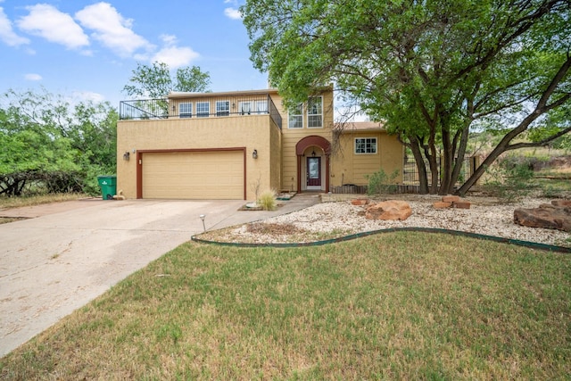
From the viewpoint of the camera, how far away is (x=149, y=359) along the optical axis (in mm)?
2002

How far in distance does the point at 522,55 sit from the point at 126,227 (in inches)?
492

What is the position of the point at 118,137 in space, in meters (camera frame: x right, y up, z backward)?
(-7.75, 2.44, -12.80)

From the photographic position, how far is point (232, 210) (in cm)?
888

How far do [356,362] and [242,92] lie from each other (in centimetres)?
1473

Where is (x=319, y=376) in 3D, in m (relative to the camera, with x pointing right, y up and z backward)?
(0.23, -1.22, -1.82)

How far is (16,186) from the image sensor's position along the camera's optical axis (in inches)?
499

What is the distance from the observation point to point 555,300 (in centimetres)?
279

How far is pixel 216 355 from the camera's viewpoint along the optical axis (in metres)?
2.03

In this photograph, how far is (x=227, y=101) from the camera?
15.4 m

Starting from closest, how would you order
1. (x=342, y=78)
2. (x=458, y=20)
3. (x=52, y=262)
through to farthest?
(x=52, y=262), (x=458, y=20), (x=342, y=78)

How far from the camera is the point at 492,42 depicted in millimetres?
7281

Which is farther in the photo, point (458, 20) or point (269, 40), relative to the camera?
point (269, 40)

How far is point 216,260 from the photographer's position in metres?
4.06

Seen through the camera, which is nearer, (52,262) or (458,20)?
(52,262)

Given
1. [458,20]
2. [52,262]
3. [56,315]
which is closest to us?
[56,315]

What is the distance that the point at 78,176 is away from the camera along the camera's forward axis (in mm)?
14336

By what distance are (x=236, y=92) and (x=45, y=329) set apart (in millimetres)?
14084

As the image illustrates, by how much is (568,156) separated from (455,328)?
30027 millimetres

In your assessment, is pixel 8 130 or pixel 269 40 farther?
pixel 8 130

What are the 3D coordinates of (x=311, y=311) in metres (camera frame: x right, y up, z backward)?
(0.25, -1.14, -2.61)

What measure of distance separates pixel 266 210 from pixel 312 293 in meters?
5.71

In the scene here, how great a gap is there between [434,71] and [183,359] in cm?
925
